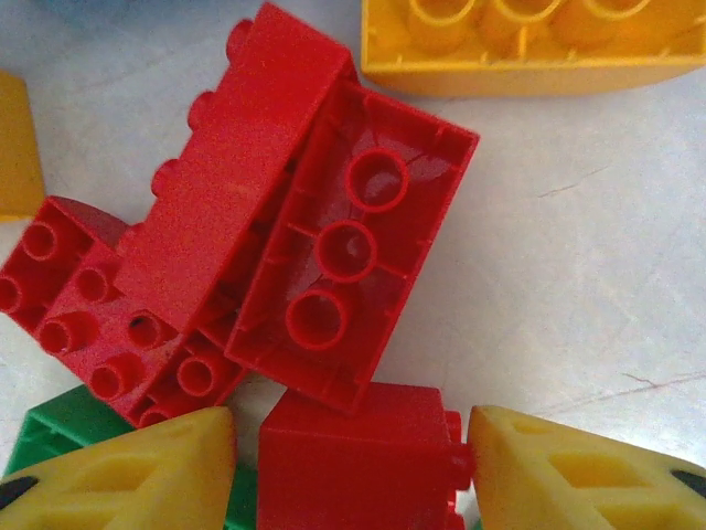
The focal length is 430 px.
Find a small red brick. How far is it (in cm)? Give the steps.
Location: (353, 443)
Edge pixels: (259, 456), (470, 456)
Size in pixels = 470 - 259 = 211 px
Physical size ≈ 4.1 cm
Distance from the camera = focal length * physical size / size in pixels = 430 * 4.1 / 211 = 8.4 cm
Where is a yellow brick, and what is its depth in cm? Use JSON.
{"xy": [530, 45], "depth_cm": 8.7}
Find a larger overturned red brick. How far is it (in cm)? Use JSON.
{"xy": [332, 254], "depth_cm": 9.1}
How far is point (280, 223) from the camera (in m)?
0.087
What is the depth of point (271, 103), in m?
0.081
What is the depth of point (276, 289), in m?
0.096
